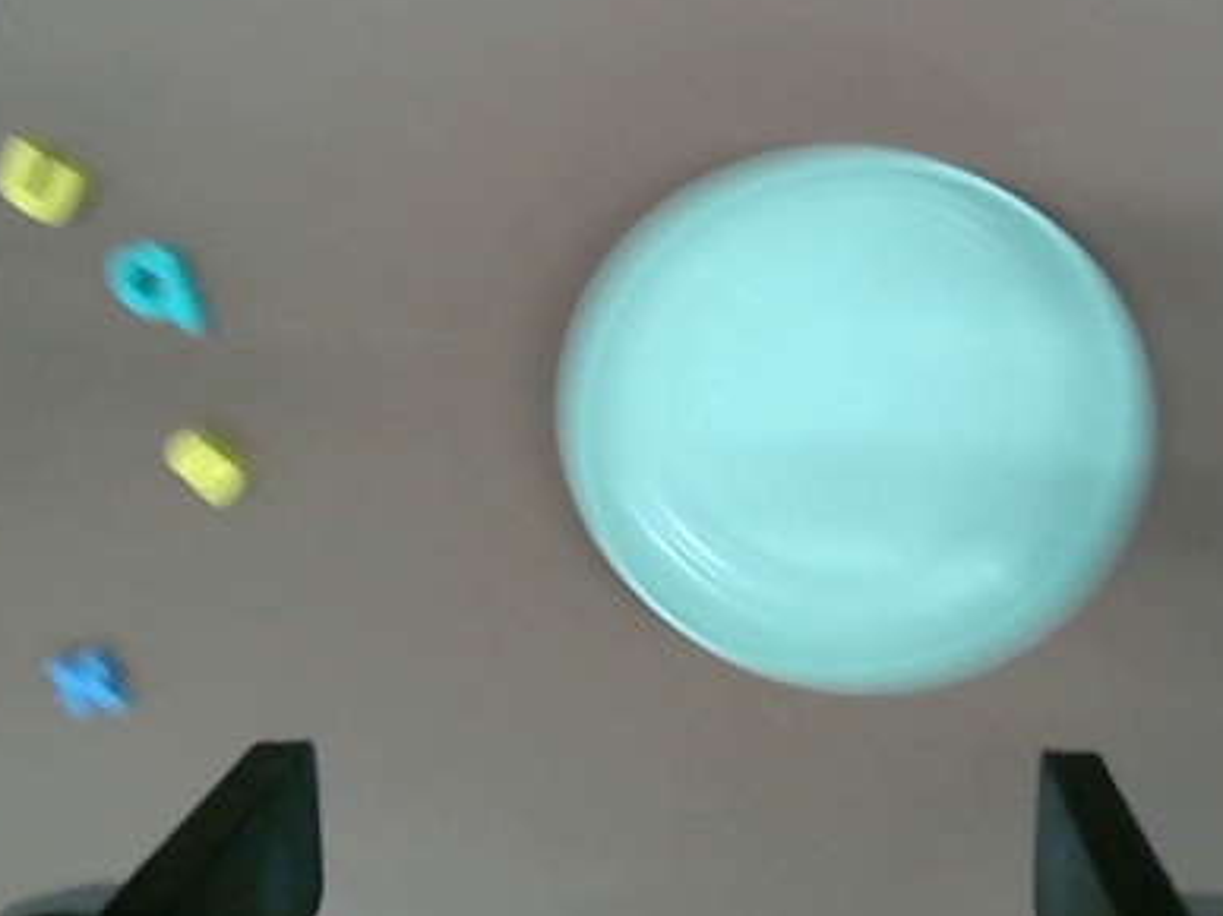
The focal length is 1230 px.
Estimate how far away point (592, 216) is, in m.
0.428
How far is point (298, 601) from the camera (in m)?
0.481
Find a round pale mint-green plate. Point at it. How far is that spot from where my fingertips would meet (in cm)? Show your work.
Where the fingertips would meet: at (689, 778), depth: about 16.4 cm
Round pale mint-green plate: at (857, 393), depth: about 43.9 cm
Forward = object depth - fingertip depth = 43.9 - 16.4 = 27.5 cm
Right of the fingertips: about 4.2 cm
Down from the fingertips: about -3.8 cm
Straight-line distance = sqrt(forward^2 + right^2 + down^2) = sqrt(27.5^2 + 4.2^2 + (-3.8)^2) = 28.1 cm
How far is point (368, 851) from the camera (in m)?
0.518
